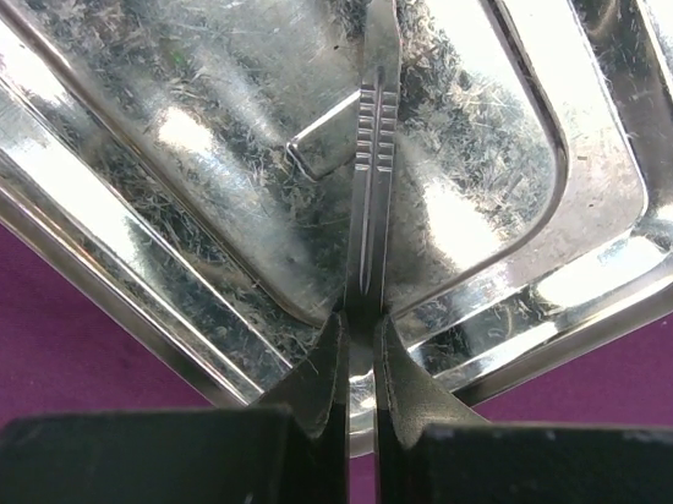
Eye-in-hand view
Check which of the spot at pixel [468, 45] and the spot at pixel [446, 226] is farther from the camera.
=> spot at pixel [446, 226]
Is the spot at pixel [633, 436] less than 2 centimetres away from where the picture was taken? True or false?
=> False
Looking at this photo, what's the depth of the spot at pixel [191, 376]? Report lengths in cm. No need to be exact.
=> 16
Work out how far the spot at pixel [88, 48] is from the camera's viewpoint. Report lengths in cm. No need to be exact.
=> 12
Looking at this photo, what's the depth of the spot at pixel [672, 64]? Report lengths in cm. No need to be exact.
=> 11
